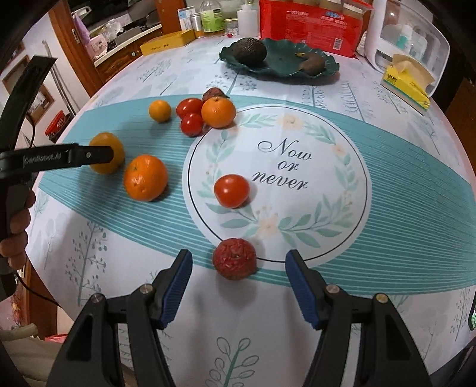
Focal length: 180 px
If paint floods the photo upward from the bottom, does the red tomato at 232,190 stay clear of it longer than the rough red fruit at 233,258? yes
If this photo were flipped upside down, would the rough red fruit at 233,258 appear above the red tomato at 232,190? yes
